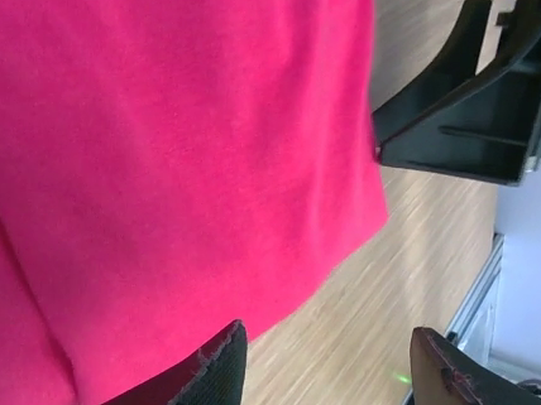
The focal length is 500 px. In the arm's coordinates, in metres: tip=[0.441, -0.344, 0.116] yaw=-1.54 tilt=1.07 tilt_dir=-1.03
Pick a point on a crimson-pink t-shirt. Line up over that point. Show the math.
Crimson-pink t-shirt: at (157, 169)
Where the gripper would land: (156, 268)
Gap right in the image ≈ 0.007 m
Gap up in the image ≈ 0.036 m
Image right, in the arm's axes = (cos(yaw), sin(yaw)) = (cos(-1.54), sin(-1.54)) = (0.031, -1.000)
Image up, in the arm's axes = (-sin(yaw), cos(yaw)) = (1.000, 0.031)
Move = gap right × image right + gap up × image up = 0.007 × (0.031, -1.000) + 0.036 × (1.000, 0.031) = (0.036, -0.006) m
Target = tip + move = (0.441, -0.344) + (0.036, -0.006) = (0.477, -0.350) m
Length of the move = √(0.036² + (-0.006)²) = 0.036 m
Lined up to begin with (within 0.02 m)? 0.036 ≥ 0.02, so no
